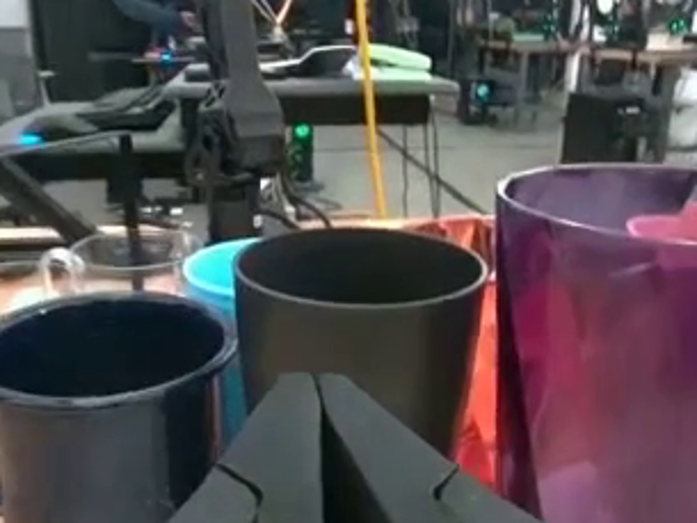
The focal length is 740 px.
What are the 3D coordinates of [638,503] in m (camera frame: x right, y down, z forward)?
(0.073, 0.062, 0.197)

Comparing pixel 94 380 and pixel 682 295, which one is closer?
pixel 682 295

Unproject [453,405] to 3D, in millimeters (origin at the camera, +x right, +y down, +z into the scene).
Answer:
(30, 43, 225)

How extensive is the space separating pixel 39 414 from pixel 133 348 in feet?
0.28

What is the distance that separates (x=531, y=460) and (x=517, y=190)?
0.08 m

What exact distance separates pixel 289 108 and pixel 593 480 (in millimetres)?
1007

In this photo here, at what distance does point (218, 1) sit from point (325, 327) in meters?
0.57

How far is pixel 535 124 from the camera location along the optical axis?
6.61 meters

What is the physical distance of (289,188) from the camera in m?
0.80

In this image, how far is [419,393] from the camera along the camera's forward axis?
0.21 metres

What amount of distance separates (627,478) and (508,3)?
6.11 meters

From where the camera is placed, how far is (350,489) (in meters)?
0.08

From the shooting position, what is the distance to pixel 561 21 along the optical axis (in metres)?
5.82

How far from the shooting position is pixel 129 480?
24.0 centimetres

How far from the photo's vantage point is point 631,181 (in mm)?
248

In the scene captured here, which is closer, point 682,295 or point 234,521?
point 234,521

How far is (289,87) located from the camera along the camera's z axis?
45.30 inches

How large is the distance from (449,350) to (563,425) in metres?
0.04

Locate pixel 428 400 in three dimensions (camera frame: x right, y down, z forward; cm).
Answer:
(2.2, 4.0, 21.5)

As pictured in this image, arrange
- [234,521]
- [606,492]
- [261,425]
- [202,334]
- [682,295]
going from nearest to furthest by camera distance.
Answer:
[234,521] → [261,425] → [682,295] → [606,492] → [202,334]

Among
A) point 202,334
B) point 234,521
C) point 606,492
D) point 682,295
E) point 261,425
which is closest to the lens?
point 234,521

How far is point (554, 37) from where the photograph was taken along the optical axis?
585.8 centimetres

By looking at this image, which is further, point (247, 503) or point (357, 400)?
point (357, 400)
